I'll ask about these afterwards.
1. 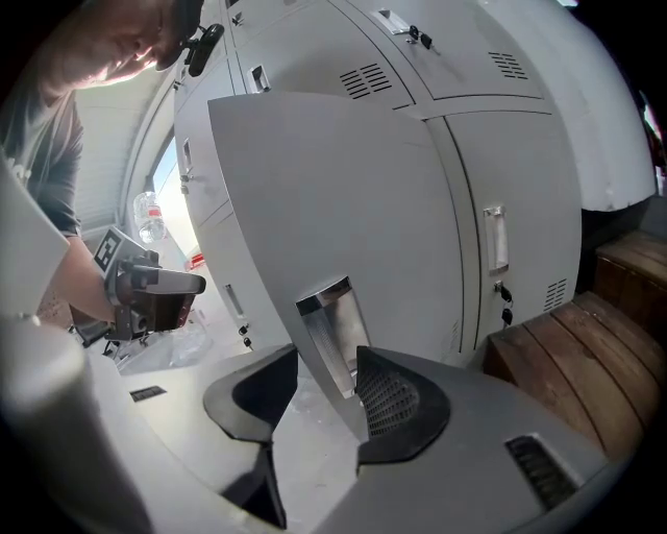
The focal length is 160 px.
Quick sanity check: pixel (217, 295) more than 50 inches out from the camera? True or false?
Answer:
false
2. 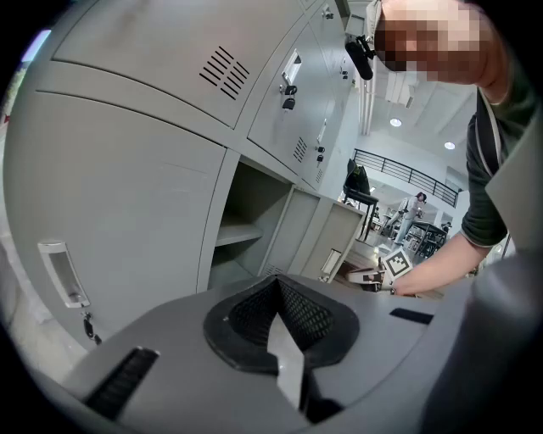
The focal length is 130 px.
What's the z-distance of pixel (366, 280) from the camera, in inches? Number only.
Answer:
12.0
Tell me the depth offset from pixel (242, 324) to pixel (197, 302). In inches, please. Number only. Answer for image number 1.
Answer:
10.4
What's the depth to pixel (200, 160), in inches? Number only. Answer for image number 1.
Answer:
11.3
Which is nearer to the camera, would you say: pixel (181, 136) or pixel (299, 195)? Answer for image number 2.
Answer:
pixel (181, 136)
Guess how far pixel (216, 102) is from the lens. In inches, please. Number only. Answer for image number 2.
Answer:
5.3
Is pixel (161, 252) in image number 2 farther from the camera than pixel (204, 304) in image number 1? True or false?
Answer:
false
